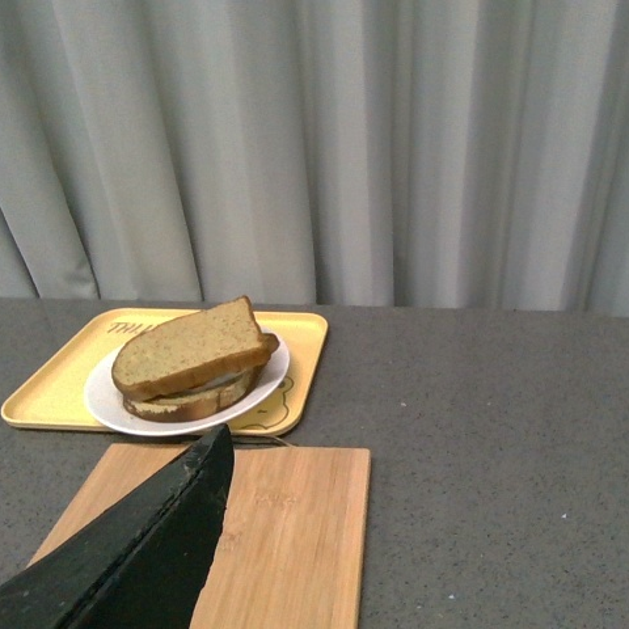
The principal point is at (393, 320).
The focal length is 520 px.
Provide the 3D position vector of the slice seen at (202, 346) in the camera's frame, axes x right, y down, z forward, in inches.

(-7.3, 1.0, 19.9)

